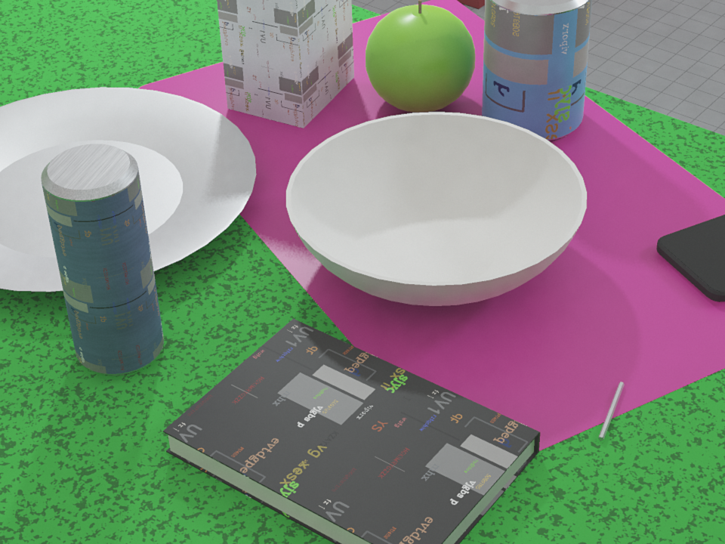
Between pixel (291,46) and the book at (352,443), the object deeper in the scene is pixel (291,46).
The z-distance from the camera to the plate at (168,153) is 1.031 meters.
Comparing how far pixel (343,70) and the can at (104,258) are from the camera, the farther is pixel (343,70).
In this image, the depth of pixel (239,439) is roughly 0.786 meters.
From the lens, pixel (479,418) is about 0.794 meters away.
